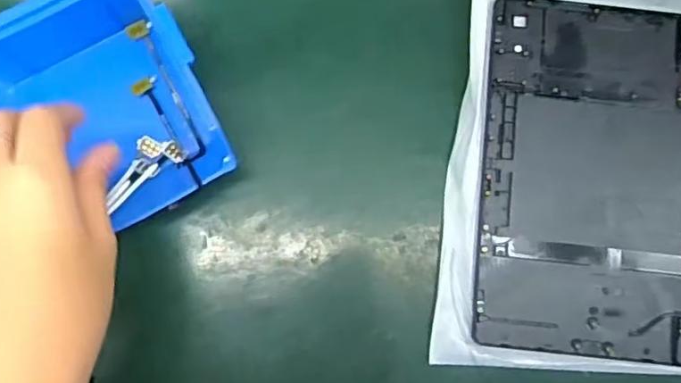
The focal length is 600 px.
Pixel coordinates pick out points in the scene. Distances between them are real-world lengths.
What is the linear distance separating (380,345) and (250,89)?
19.0 centimetres

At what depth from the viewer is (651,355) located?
38.4 cm

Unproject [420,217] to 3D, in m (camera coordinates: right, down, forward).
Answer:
(0.053, 0.017, 0.397)

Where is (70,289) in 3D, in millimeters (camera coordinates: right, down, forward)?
(-118, 43, 256)

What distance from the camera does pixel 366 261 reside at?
1.283 ft

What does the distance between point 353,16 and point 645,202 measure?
0.233m

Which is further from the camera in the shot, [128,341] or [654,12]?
[654,12]

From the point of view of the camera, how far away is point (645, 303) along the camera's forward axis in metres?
0.387

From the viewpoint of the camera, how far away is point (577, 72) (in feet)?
1.346

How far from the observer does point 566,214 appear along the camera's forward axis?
0.399 meters

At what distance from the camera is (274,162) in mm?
397

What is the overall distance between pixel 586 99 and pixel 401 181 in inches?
5.42

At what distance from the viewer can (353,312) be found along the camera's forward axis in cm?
38.5

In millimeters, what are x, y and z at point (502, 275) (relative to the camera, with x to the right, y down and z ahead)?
(105, 54, 390)

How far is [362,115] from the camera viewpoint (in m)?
0.402

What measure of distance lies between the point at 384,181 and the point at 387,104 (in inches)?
2.04

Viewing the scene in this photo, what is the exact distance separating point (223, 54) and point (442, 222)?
0.611 feet

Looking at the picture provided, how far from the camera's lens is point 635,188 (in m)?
0.403

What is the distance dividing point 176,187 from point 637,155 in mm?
307
